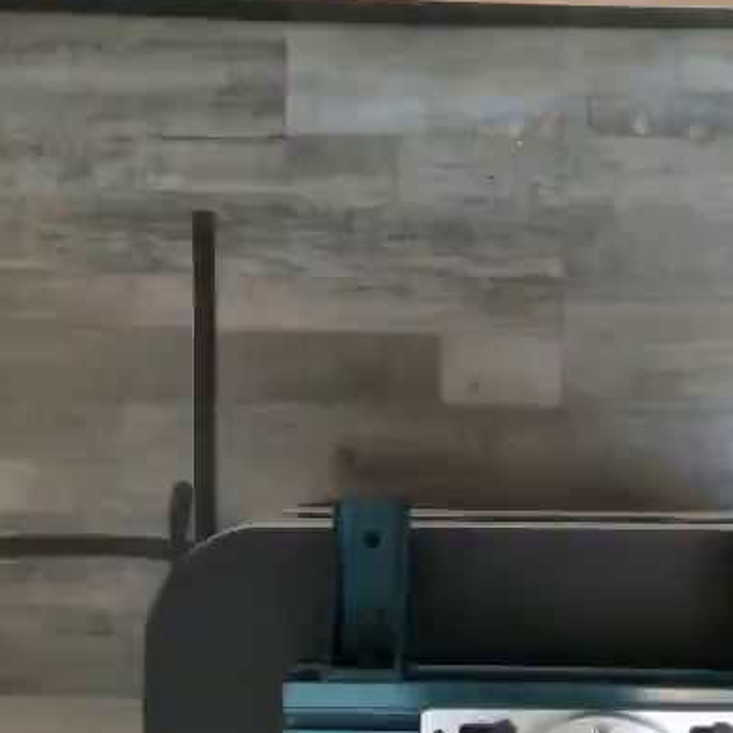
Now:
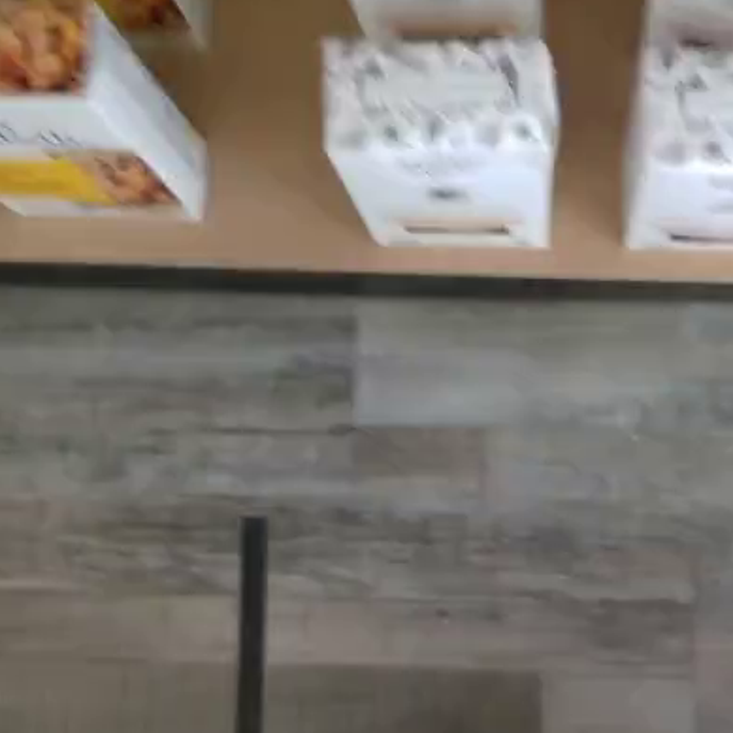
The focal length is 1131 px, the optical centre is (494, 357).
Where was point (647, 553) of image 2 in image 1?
[529, 239]
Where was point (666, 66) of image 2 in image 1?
out of view
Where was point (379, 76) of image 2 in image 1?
out of view
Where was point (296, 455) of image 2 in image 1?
[237, 158]
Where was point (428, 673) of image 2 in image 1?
[351, 335]
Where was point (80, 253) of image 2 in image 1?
out of view
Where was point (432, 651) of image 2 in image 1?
[354, 318]
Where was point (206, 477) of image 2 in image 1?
[161, 177]
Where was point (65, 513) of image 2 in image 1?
[43, 206]
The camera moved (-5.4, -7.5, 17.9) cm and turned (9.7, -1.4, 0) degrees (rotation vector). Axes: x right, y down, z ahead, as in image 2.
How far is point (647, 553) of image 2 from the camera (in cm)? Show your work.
Match in image 1: (529, 239)
Lens distortion: small
Corrected for the turn = (529, 239) rotated by (-9.7, 1.4, 0) degrees = (557, 431)
Disparity in y = 431 - 553 = -122 px
Pixels from centre = 431 - 357 = 74 px
Depth = (focal length * move down - pixels from centre * move ahead) / disparity = (1131 * (-7.5) - 74 * 17.9) / (-122) = (-8482.5 - 1324.6) / (-122) = -9807.1 / (-122) = 80.4 cm
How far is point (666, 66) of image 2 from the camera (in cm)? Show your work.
Match in image 1: out of view, so can't triangulate
Depth: about 61.0 cm
